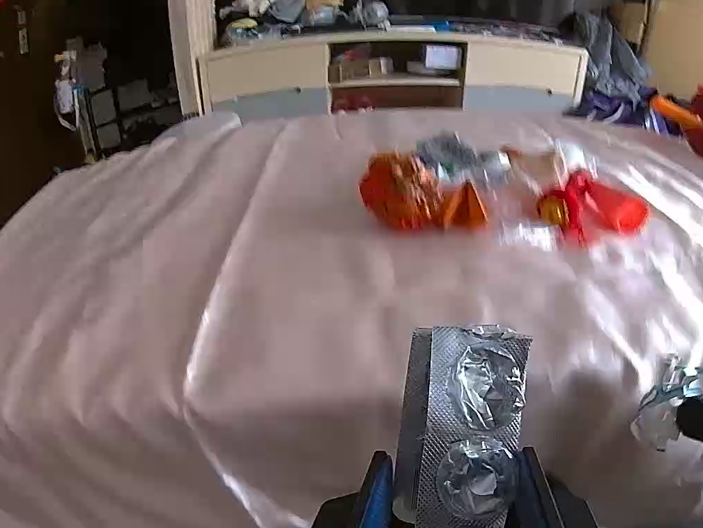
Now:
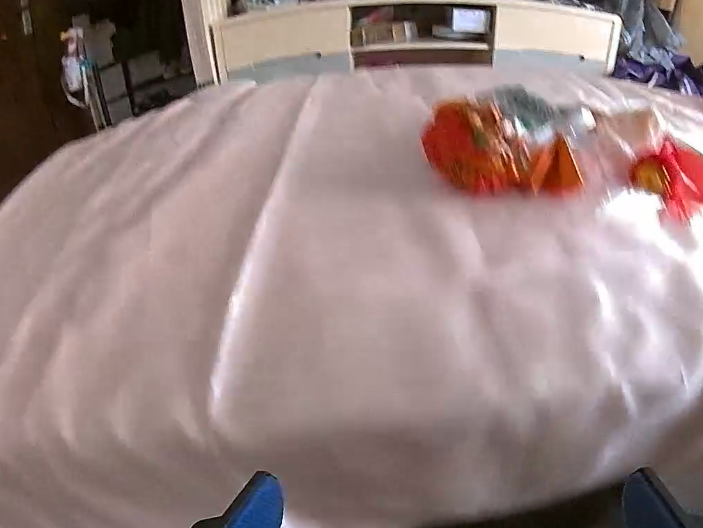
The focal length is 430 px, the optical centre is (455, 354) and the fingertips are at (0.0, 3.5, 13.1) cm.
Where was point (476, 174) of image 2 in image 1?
[397, 215]
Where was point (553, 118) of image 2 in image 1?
[474, 162]
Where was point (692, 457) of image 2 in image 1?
[590, 450]
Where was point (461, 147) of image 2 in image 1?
[386, 194]
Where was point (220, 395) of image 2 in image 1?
[192, 380]
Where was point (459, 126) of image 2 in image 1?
[386, 176]
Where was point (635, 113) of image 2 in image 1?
[542, 155]
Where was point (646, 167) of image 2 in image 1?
[548, 202]
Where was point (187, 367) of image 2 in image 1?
[169, 361]
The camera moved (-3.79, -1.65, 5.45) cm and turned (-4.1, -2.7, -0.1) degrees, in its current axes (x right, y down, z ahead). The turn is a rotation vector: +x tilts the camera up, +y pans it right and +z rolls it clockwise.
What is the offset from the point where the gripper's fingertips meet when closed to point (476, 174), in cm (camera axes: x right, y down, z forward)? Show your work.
Same point in image 1: (397, 215)
Lens distortion: too large to triangulate
Estimated depth ≈ 22.8 cm
Right of the camera ≈ 1.2 cm
Down from the camera ≈ -10.2 cm
Offset = (right, down, depth) - fingertips = (1.2, -10.2, 22.8) - (0.0, 3.5, 13.1) = (1.2, -13.7, 9.7) cm
Is that point where the fingertips would close? no
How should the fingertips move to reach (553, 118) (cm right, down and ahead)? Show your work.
Same point in image 1: (474, 162)
Lens distortion: too large to triangulate
Estimated depth ≈ 26.0 cm
Right of the camera ≈ 6.8 cm
Down from the camera ≈ -16.3 cm
Offset = (right, down, depth) - fingertips = (6.8, -16.3, 26.0) - (0.0, 3.5, 13.1) = (6.8, -19.8, 12.9) cm
Is that point where the fingertips would close? no
